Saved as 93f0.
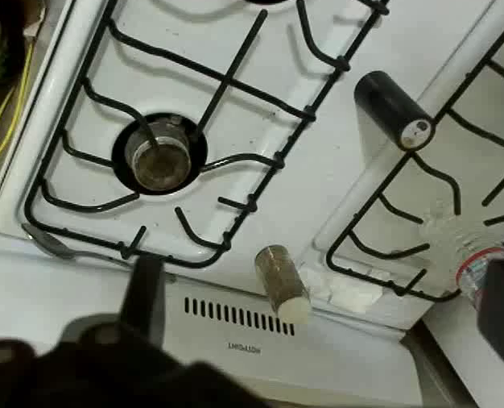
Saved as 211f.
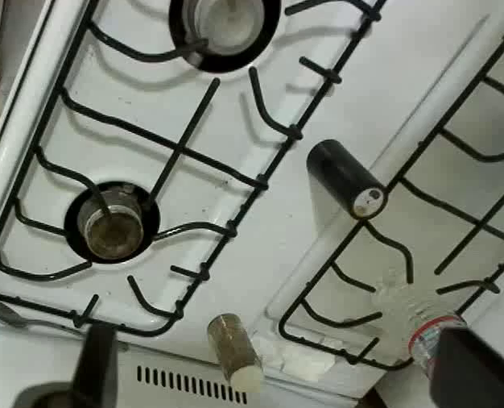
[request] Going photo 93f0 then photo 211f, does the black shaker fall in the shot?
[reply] yes
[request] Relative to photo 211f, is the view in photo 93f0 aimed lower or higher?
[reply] lower
